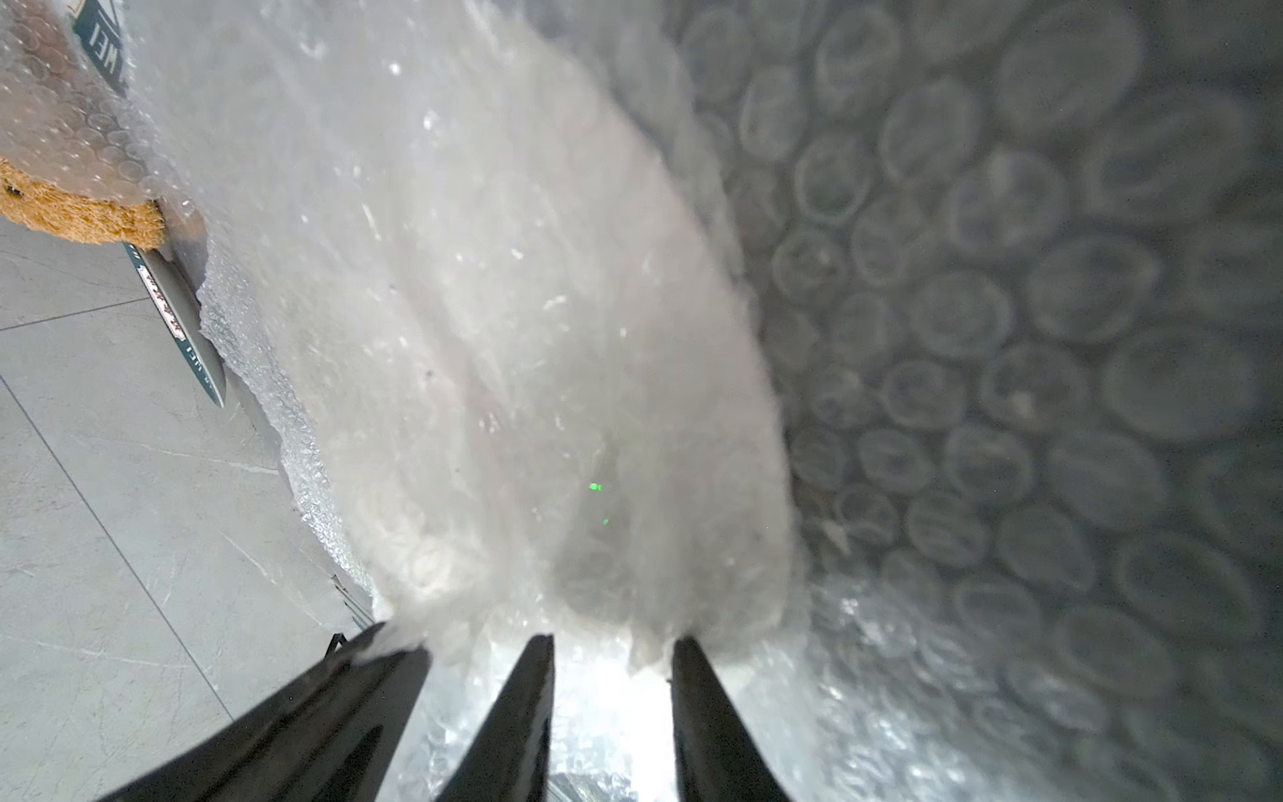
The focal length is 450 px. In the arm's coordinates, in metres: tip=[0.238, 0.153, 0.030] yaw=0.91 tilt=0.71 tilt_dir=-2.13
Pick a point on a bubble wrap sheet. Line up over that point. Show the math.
Bubble wrap sheet: at (995, 179)
Going straight down, the gripper lands at: (651, 627)
Error right in the picture ≈ 0.032 m
Error up in the picture ≈ 0.087 m
Picture right, in the arm's axes = (cos(yaw), sin(yaw)) = (cos(0.91), sin(0.91)) = (0.614, 0.790)
Picture up, in the arm's axes = (-sin(yaw), cos(yaw)) = (-0.790, 0.614)
Move = error right · picture right + error up · picture up = 0.032 · (0.614, 0.790) + 0.087 · (-0.790, 0.614) = (-0.049, 0.079) m
Goal = tip + move = (0.238, 0.153) + (-0.049, 0.079) = (0.189, 0.232) m
Distance to move = √((-0.049)² + 0.079²) = 0.093 m
Lined up before moving (within 0.02 m)? 0.093 ≥ 0.02, so no
